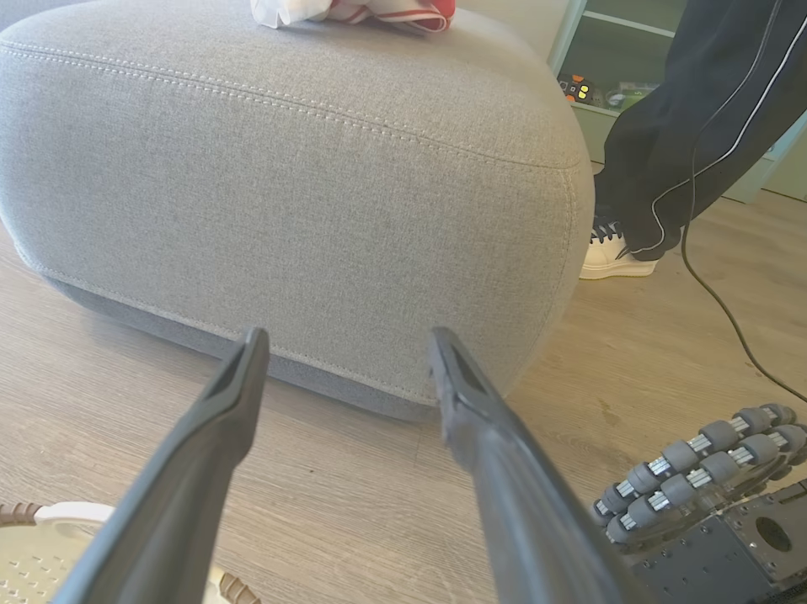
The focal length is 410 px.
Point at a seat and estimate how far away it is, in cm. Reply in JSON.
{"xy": [279, 186], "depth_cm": 29.8}
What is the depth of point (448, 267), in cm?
29.4
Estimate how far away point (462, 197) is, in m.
0.276
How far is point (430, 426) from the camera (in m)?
0.495
